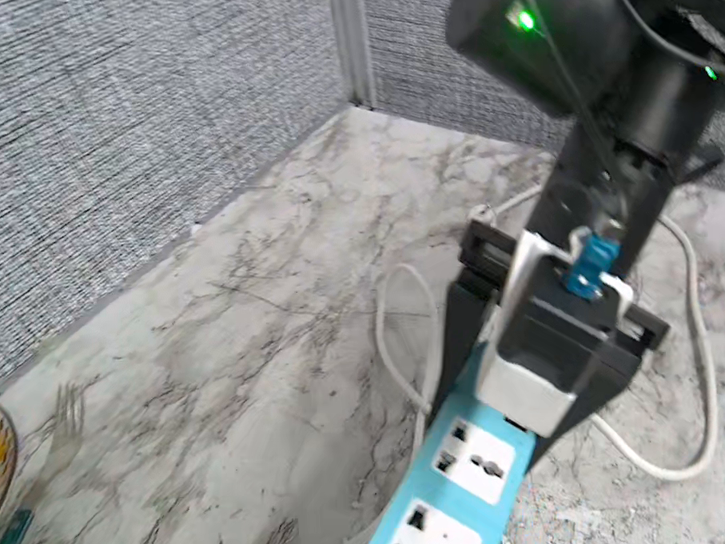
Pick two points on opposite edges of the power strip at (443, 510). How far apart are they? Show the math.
Physical size ≈ 4.4 cm
Edges: (399, 486), (500, 541)
Size in the image = √((500 − 399)² + (541 − 486)²) = 115 px
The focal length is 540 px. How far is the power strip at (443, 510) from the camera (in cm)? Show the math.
Depth = focal length × physical size / size in the image = 540 × 4.4 / 115 = 20.7 cm
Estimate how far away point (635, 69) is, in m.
0.230
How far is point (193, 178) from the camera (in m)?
0.659
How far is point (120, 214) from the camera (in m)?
0.589
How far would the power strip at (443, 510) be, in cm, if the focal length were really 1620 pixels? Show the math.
Depth = focal length × physical size / size in the image = 1620 × 4.4 / 115 = 62.0 cm
